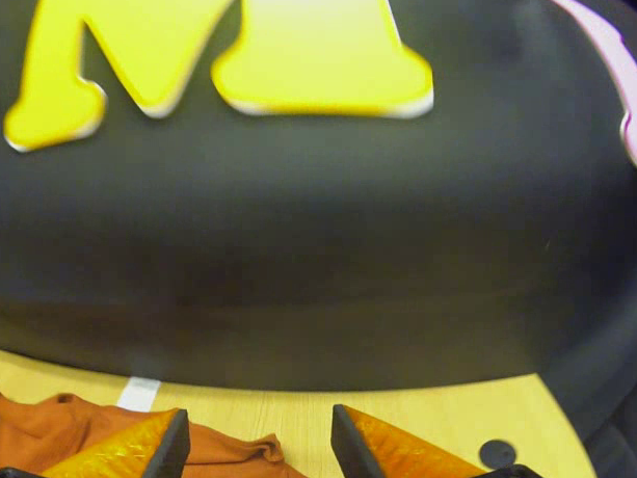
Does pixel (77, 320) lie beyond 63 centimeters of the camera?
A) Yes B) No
B) No
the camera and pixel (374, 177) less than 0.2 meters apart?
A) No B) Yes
A) No
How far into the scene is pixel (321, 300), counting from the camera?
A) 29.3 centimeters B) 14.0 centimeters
A) 29.3 centimeters
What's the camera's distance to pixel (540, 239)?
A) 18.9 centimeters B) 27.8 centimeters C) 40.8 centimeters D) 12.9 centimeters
B) 27.8 centimeters
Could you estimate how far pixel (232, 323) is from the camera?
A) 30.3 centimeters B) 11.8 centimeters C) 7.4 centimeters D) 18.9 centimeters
A) 30.3 centimeters
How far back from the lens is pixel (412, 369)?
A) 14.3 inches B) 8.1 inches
A) 14.3 inches
